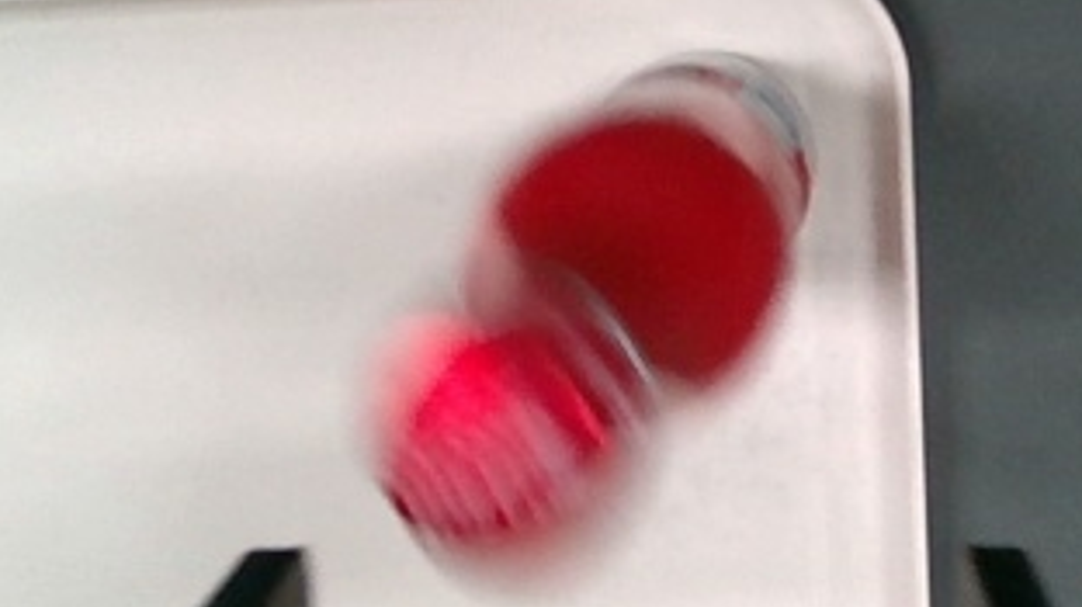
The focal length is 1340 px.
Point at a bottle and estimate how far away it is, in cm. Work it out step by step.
Pixel: (636, 237)
Opposite edges: (497, 196), (678, 393)
Size in pixels = sqrt((678 - 497)^2 + (393 - 196)^2) = 268 px
Actual size ≈ 4.0 cm
Distance from the camera = focal length * actual size / size in pixels = 1340 * 4.0 / 268 = 20.0 cm
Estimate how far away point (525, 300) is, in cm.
17.6
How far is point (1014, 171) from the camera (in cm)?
31.3
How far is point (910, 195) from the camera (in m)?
0.312
